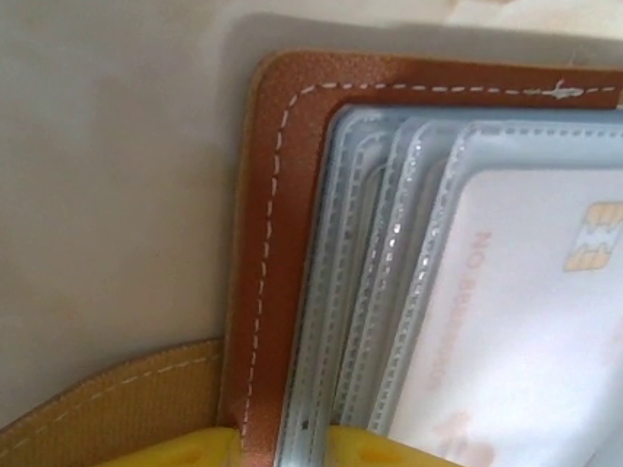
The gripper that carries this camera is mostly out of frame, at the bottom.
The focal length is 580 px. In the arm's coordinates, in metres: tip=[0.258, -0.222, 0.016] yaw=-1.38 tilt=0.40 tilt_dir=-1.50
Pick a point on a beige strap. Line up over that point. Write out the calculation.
Beige strap: at (153, 399)
Going straight down, the gripper lands at: (279, 452)
Offset right in the image ≈ -0.018 m
Offset up in the image ≈ 0.015 m
Image right, in the arm's axes = (cos(yaw), sin(yaw)) = (cos(-1.38), sin(-1.38)) = (0.190, -0.982)
Image up, in the arm's axes = (-sin(yaw), cos(yaw)) = (0.982, 0.190)
Move = offset right × image right + offset up × image up = -0.018 × (0.190, -0.982) + 0.015 × (0.982, 0.190) = (0.011, 0.021) m
New position = tip + move = (0.258, -0.222) + (0.011, 0.021) = (0.269, -0.201) m
Distance to move = √(0.011² + 0.021²) = 0.024 m
Lined up before the move (within 0.02 m)? 0.024 ≥ 0.02, so no
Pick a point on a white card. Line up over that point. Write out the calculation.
White card: at (566, 268)
Going straight down, the gripper lands at: (279, 452)
Offset right in the image ≈ 0.045 m
Offset up in the image ≈ 0.030 m
Image right, in the arm's axes = (cos(yaw), sin(yaw)) = (cos(-1.38), sin(-1.38)) = (0.190, -0.982)
Image up, in the arm's axes = (-sin(yaw), cos(yaw)) = (0.982, 0.190)
Move = offset right × image right + offset up × image up = 0.045 × (0.190, -0.982) + 0.030 × (0.982, 0.190) = (0.038, -0.038) m
New position = tip + move = (0.258, -0.222) + (0.038, -0.038) = (0.296, -0.260) m
Distance to move = √(0.038² + (-0.038)²) = 0.054 m
Lined up before the move (within 0.02 m)? 0.054 ≥ 0.02, so no
